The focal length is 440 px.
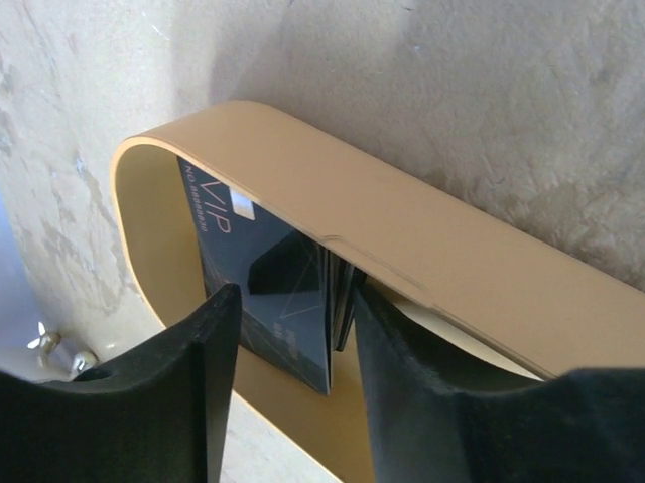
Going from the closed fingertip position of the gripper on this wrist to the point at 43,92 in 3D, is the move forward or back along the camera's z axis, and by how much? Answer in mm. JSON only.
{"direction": "forward", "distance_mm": 84}

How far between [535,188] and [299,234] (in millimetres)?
59

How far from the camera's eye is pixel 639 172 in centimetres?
9.1

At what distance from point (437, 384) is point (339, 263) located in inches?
2.29

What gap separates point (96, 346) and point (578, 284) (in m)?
0.50

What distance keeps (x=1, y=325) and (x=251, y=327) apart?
596 mm

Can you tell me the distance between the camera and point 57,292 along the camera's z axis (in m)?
0.45

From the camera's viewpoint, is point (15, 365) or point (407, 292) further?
point (15, 365)

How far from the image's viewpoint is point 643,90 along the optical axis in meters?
0.08

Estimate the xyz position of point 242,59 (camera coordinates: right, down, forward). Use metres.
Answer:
(-0.026, -0.058, 0.138)

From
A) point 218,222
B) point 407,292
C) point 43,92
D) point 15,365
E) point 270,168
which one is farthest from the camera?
point 15,365

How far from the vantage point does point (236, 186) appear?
0.10 metres

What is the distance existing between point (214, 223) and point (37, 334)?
676 mm

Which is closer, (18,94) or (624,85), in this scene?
(624,85)

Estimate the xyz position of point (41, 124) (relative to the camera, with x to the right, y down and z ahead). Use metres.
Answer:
(-0.170, -0.071, 0.256)

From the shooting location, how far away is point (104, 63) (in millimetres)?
185

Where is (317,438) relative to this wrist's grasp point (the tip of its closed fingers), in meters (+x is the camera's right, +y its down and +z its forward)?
(0.007, 0.053, 0.006)

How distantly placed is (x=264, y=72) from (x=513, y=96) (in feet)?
0.24

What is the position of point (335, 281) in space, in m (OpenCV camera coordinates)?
(0.003, 0.012, 0.127)

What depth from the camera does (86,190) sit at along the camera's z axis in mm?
267

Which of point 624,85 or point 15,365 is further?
point 15,365

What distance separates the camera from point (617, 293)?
0.10m

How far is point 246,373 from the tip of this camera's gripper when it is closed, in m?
0.04

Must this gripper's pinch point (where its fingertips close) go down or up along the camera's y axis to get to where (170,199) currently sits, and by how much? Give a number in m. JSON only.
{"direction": "up", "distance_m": 0.033}

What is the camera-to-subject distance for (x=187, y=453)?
0.08 meters

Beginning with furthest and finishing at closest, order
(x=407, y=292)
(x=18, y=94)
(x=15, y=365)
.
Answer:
(x=15, y=365), (x=18, y=94), (x=407, y=292)

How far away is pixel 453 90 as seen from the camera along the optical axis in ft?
0.34
